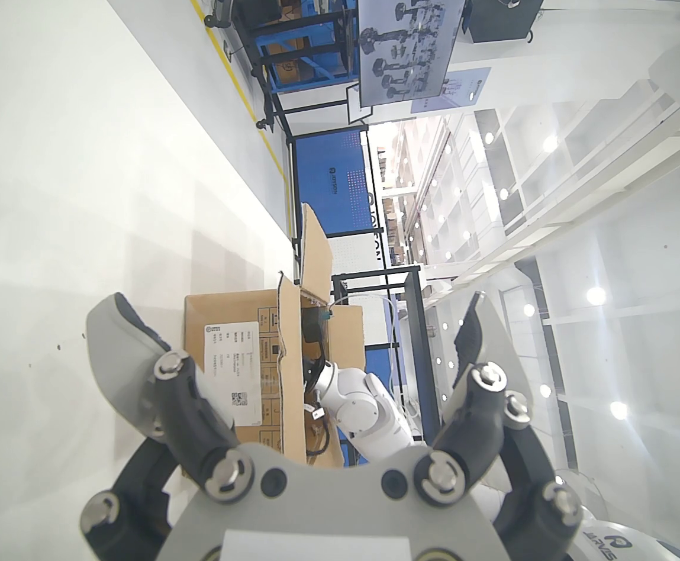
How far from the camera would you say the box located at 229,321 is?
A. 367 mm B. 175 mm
A
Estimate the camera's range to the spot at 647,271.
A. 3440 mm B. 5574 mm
A
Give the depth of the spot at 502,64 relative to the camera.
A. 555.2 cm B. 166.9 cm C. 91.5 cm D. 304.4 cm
D
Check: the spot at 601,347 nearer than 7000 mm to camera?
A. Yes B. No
A
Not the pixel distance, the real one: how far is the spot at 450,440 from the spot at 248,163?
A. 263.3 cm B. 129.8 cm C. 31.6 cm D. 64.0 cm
A
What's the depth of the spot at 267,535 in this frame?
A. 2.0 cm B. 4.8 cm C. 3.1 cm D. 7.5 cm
B
